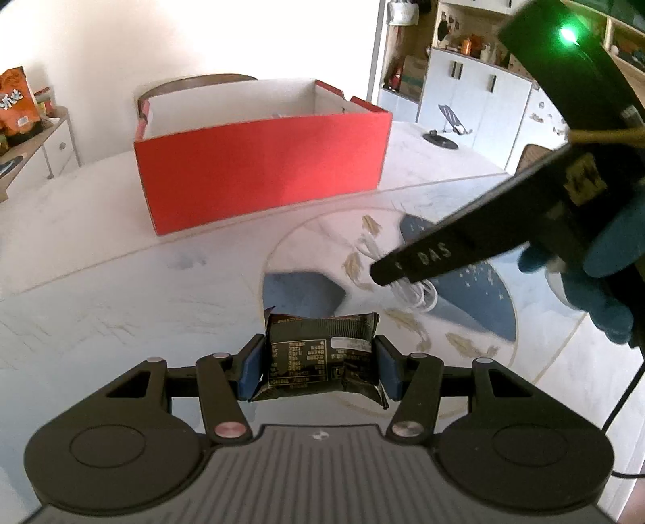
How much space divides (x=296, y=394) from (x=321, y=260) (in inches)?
6.72

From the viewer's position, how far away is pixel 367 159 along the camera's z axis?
347 millimetres

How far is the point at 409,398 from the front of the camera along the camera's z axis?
0.07m

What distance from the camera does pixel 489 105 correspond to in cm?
174.7

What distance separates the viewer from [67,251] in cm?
26.2

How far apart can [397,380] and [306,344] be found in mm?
49

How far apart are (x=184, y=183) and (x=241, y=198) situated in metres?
0.07

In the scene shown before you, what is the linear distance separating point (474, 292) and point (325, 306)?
0.15m

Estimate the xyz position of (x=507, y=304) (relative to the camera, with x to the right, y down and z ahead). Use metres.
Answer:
(0.191, 0.037, 0.263)

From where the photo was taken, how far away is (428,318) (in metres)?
0.24

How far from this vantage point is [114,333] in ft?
0.67

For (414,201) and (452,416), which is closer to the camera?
(452,416)

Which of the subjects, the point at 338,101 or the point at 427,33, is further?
the point at 427,33

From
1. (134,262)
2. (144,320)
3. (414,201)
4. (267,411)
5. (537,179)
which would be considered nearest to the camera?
(537,179)

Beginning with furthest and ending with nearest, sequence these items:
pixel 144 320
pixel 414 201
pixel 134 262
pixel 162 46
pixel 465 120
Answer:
pixel 465 120, pixel 162 46, pixel 414 201, pixel 134 262, pixel 144 320

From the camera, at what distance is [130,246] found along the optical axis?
0.28 meters

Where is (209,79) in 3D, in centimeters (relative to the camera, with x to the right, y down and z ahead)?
(-40.3, -69.4, 89.7)

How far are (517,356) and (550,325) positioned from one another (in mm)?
73

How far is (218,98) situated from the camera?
0.39 m

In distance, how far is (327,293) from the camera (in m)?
0.26

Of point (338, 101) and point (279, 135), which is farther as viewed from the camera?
point (338, 101)

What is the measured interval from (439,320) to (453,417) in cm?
8.9

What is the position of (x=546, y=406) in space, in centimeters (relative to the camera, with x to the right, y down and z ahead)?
(5.8, 3.5, 5.4)
